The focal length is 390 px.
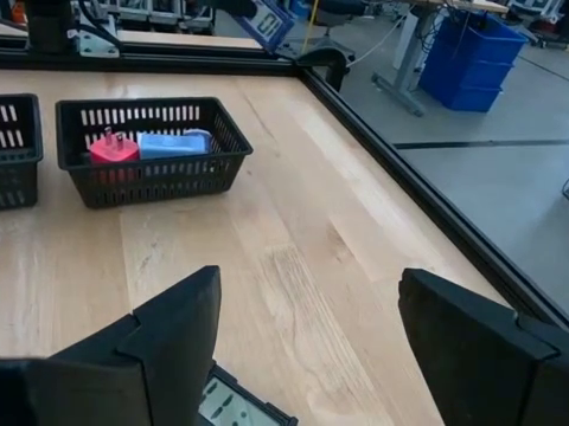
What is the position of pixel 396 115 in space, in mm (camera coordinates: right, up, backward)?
(780, 684, -2698)

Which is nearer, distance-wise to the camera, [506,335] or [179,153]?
[506,335]

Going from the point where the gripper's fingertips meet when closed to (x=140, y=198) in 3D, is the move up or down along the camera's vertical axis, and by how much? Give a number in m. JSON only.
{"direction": "up", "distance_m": 0.032}

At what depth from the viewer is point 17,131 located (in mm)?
339

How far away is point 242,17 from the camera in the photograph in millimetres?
351

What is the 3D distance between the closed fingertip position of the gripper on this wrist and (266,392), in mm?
149

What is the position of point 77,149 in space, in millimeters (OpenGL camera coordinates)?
(-194, 59, -350)

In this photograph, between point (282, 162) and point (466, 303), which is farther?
point (282, 162)

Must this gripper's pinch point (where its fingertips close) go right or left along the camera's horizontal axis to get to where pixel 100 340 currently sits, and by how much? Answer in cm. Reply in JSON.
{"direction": "left", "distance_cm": 3.7}

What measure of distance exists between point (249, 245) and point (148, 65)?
357 millimetres

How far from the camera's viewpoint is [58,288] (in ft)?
0.82

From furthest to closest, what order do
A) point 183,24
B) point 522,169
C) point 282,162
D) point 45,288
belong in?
1. point 522,169
2. point 183,24
3. point 282,162
4. point 45,288

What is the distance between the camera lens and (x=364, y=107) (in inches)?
106.27

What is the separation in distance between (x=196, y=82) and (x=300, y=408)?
0.46m

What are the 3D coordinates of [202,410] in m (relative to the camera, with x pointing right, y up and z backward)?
(-0.044, -0.105, -0.200)

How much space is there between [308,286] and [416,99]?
9.817 feet

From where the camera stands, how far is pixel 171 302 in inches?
3.07

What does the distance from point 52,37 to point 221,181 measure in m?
0.33

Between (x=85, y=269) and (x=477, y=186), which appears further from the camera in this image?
(x=477, y=186)

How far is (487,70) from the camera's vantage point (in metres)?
2.77

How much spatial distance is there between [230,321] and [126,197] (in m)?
0.14

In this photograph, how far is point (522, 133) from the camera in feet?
9.54

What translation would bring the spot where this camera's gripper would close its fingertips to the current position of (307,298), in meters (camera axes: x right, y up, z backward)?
(0.010, -0.045, -0.178)

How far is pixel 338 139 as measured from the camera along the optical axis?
1.624 feet

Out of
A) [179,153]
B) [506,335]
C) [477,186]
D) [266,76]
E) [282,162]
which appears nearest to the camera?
[506,335]

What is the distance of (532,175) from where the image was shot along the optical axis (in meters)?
2.40

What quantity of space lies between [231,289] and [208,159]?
0.367 feet
